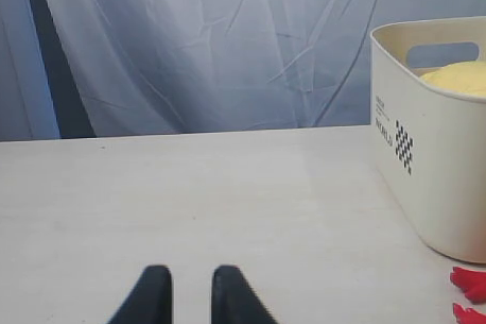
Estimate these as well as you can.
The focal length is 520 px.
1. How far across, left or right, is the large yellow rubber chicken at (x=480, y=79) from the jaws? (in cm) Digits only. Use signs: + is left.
-22.7
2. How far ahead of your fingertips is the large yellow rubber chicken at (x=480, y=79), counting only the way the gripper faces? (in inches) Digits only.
12.1
